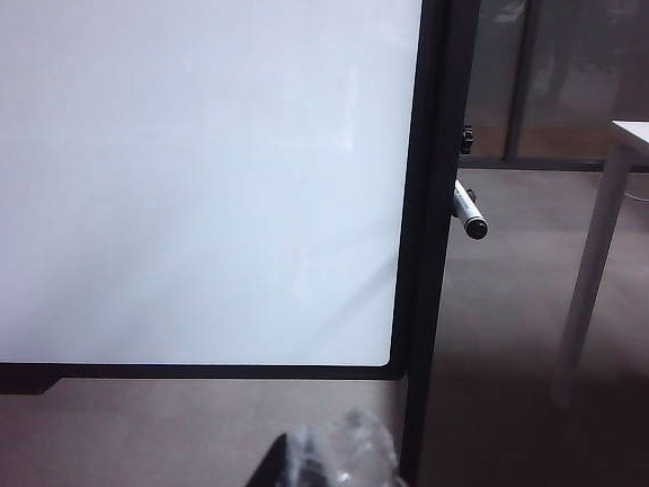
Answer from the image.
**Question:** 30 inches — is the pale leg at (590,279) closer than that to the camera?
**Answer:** No

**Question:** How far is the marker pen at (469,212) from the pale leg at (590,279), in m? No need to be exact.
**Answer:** 0.96 metres

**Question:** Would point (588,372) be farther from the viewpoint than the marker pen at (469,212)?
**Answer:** Yes

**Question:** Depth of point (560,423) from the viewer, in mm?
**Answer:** 1324 millimetres

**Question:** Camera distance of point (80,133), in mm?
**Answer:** 397 millimetres

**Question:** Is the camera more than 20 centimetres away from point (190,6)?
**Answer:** Yes

